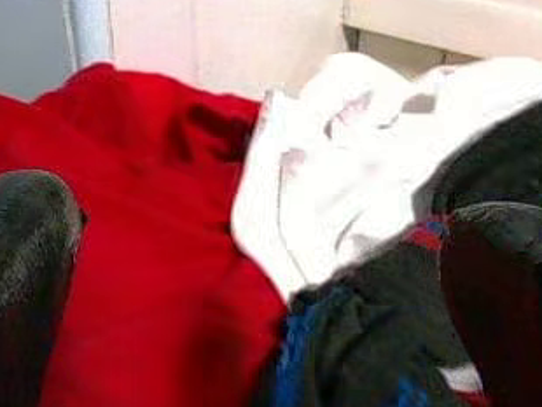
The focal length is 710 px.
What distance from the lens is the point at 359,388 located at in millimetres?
174

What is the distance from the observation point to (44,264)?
0.084 metres

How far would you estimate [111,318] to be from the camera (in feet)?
0.648

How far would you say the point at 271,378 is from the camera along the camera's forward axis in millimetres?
185

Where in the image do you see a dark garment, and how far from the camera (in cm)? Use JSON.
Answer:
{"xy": [397, 392], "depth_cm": 17.4}

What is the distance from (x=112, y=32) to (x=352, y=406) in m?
0.184

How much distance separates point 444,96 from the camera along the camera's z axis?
29.5cm

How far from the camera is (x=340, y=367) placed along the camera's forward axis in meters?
0.183

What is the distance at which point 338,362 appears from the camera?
0.606ft

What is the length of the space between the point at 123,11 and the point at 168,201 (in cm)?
9.1

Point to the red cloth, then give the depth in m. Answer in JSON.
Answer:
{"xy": [114, 254], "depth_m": 0.218}

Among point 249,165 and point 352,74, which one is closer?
point 249,165

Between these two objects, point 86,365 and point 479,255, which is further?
point 86,365

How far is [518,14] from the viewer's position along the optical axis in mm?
418

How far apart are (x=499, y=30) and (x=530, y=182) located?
222 millimetres

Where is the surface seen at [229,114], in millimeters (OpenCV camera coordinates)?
(-17, -36, 281)

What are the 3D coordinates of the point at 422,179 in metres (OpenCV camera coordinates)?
(0.053, -0.009, 0.254)

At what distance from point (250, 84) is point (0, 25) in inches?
5.72

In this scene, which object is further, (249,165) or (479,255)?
(249,165)
